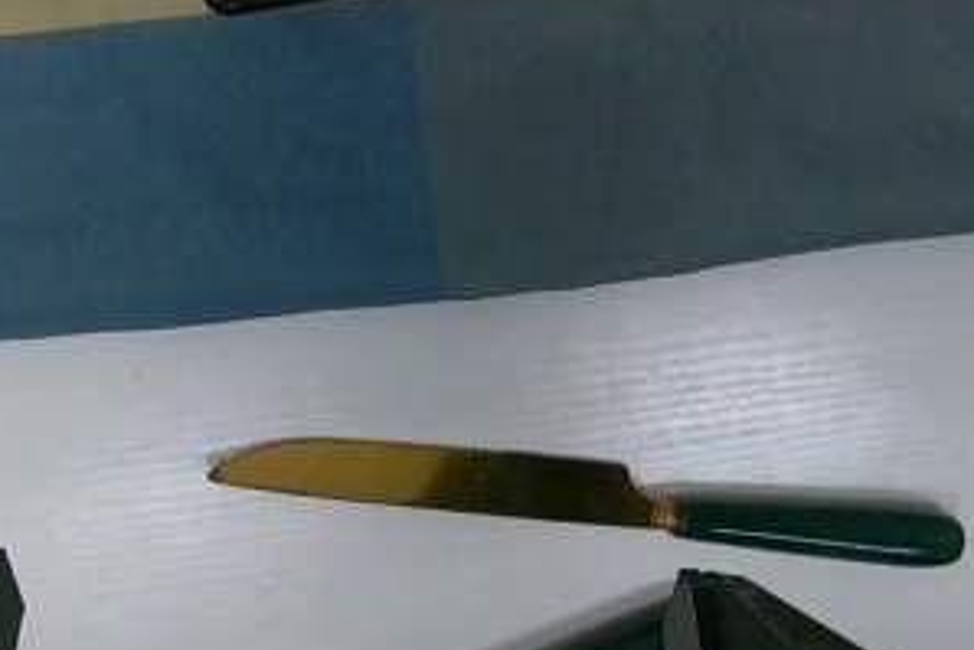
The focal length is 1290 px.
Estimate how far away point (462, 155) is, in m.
0.280
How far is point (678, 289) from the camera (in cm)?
30.6
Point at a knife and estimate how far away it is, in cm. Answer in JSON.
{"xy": [504, 485], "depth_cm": 31.8}
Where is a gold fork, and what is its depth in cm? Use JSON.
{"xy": [622, 648], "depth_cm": 33.4}
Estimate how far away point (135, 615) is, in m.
0.320
